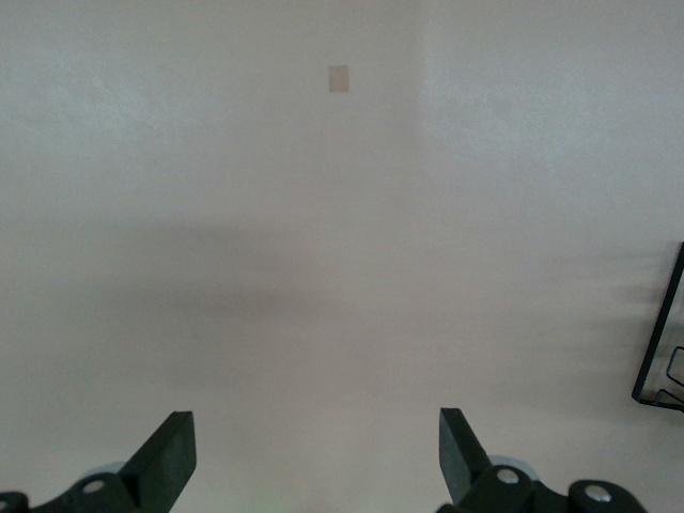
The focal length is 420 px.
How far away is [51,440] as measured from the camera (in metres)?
0.624

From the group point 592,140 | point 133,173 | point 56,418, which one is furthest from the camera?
point 56,418

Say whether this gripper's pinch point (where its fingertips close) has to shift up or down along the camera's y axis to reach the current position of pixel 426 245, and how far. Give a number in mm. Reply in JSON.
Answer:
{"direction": "up", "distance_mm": 83}

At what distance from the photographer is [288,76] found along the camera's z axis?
49.4 cm

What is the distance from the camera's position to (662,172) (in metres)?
0.499

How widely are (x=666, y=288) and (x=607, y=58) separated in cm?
29.6

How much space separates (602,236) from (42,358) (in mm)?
786

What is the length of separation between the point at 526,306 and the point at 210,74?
1.624ft

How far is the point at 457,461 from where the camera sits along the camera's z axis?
0.123 m

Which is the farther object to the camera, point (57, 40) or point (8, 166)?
point (8, 166)

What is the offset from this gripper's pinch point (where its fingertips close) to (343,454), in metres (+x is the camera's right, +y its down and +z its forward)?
(0.008, 0.222, 0.442)

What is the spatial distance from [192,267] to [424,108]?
0.360m

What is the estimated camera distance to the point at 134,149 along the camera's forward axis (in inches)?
20.53

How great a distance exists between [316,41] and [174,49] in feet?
0.563

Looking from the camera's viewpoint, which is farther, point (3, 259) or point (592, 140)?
point (3, 259)

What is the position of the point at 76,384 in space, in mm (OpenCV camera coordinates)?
(-394, 180, 601)

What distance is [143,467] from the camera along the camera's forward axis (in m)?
0.114

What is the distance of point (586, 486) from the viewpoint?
0.099 metres

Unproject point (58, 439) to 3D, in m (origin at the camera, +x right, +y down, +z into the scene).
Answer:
(-0.436, 0.271, 0.623)

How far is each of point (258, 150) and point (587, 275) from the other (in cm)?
44.9

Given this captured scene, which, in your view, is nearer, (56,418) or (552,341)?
(552,341)

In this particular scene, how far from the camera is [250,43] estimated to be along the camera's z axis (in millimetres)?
487

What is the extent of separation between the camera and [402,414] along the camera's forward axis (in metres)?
0.587

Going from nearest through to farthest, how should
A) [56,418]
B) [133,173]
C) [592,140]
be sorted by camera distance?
[592,140] < [133,173] < [56,418]

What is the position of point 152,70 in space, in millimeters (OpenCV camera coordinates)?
(-234, -232, 499)

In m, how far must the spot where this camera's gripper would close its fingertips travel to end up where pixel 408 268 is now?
0.390

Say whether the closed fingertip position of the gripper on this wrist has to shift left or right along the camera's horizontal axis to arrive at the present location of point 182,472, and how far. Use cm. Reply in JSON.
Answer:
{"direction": "left", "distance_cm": 4.5}
